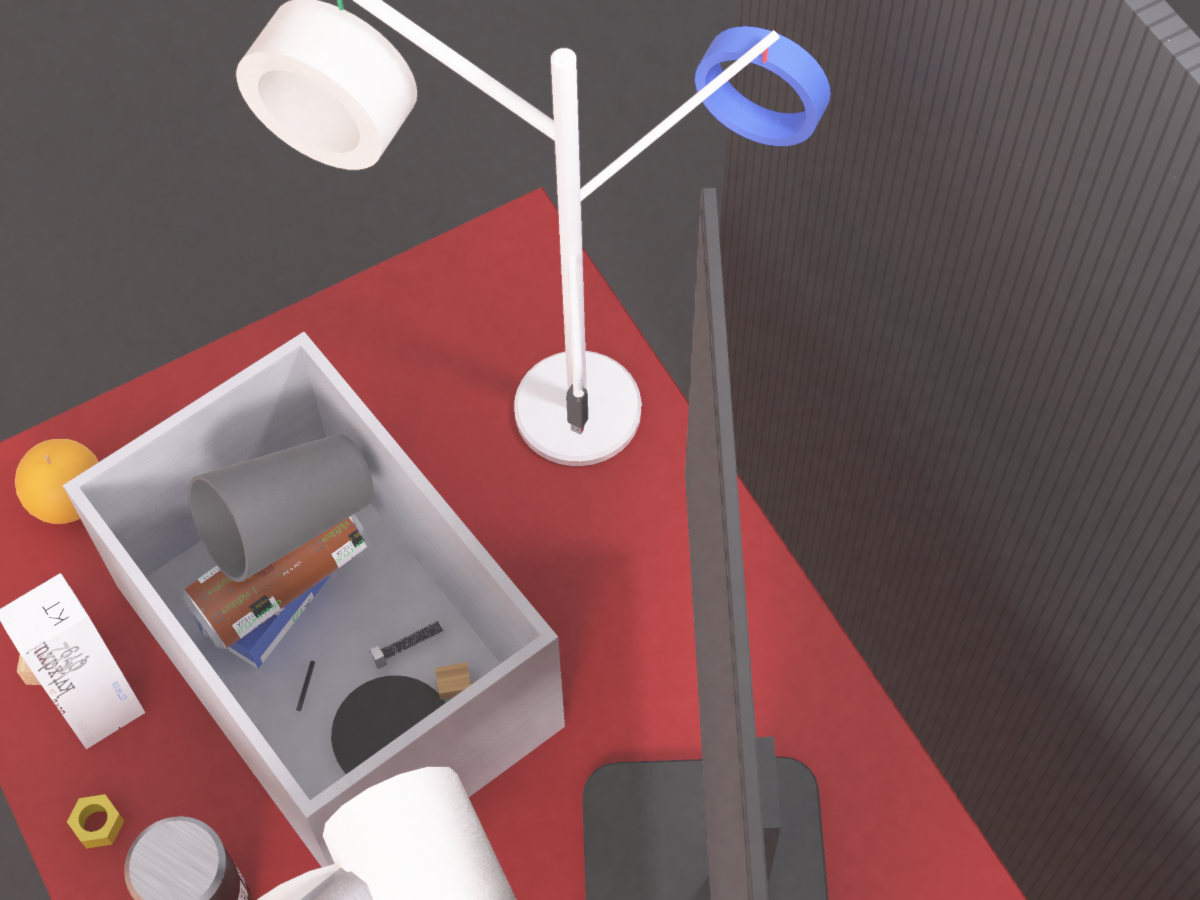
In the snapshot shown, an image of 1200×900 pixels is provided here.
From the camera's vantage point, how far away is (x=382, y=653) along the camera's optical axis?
1.493 m

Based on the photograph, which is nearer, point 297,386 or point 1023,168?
point 1023,168

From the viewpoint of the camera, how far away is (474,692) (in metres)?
1.314

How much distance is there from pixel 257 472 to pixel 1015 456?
0.591 metres

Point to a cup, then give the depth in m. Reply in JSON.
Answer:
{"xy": [277, 502], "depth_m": 1.377}

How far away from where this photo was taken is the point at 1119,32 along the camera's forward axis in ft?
3.850

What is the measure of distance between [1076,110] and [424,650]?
614 mm

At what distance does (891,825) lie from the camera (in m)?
1.444

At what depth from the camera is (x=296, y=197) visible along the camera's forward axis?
2468 millimetres

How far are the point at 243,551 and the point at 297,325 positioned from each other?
0.281m

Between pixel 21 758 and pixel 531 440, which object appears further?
pixel 531 440

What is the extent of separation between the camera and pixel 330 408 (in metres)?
1.482

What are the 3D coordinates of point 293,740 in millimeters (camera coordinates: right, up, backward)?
(-224, -212, -1475)

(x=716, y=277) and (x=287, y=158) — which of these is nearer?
(x=716, y=277)

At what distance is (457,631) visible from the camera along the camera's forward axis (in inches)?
59.63

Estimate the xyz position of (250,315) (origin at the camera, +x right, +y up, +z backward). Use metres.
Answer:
(-0.414, 0.159, -2.389)

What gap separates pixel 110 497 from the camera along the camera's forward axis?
1.423 m

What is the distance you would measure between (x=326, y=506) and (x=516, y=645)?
16.5 centimetres
